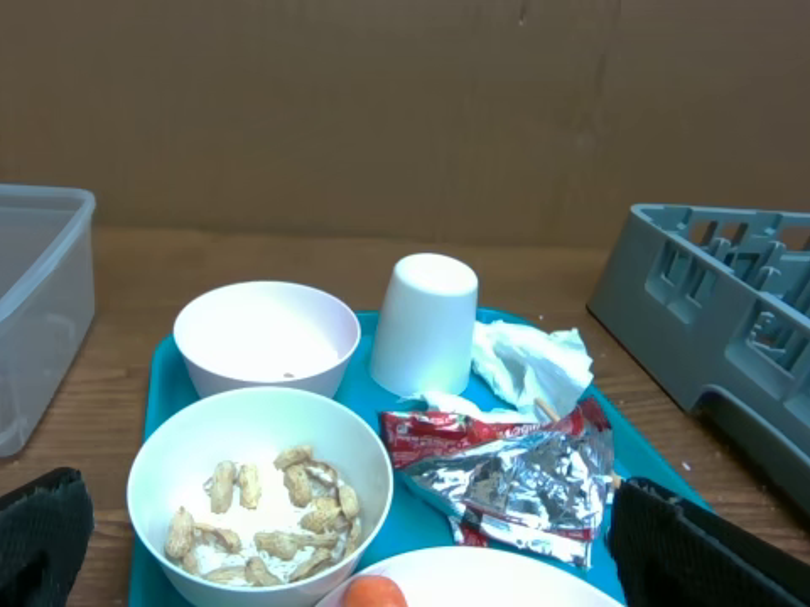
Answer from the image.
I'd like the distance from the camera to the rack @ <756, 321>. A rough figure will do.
36 centimetres.
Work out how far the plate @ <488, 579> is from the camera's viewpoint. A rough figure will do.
25 centimetres.
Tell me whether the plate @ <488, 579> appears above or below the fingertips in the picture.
Below.
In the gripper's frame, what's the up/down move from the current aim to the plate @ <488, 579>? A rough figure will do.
15 centimetres down.
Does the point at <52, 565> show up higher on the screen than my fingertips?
No.
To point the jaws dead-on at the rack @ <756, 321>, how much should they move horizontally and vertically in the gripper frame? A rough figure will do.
27 centimetres right, 10 centimetres down.
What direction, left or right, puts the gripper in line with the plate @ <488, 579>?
Right.
